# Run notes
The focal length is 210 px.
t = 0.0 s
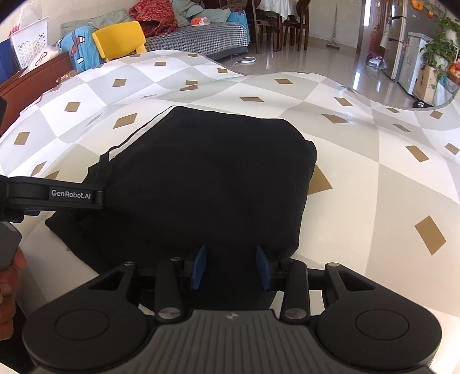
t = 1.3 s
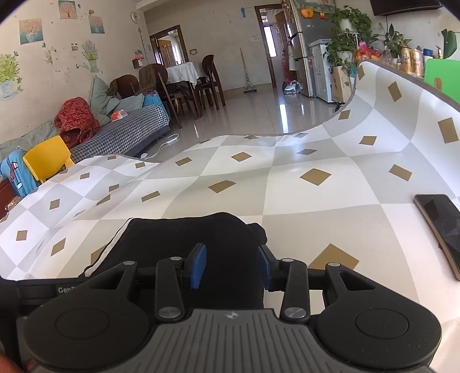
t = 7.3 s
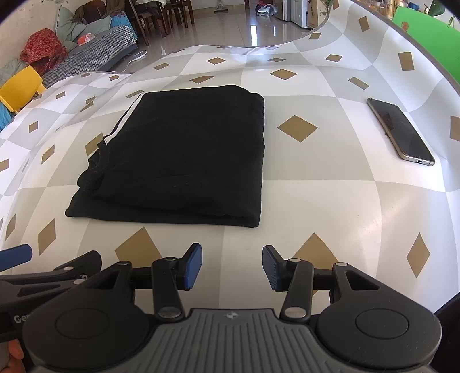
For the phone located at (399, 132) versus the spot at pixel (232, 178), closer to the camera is the spot at pixel (232, 178).
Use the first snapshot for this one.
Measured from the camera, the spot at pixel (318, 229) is 18.9 cm away.
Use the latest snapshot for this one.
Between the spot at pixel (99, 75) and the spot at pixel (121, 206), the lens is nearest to the spot at pixel (121, 206).
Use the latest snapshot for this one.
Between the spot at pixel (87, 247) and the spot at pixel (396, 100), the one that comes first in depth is the spot at pixel (87, 247).
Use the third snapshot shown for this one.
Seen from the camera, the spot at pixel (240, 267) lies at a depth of 18.5 cm.
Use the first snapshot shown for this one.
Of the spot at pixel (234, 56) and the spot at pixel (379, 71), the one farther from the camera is the spot at pixel (379, 71).
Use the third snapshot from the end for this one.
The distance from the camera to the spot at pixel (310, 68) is 172.5 cm.
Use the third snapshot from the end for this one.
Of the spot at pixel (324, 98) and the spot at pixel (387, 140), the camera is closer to the spot at pixel (387, 140).
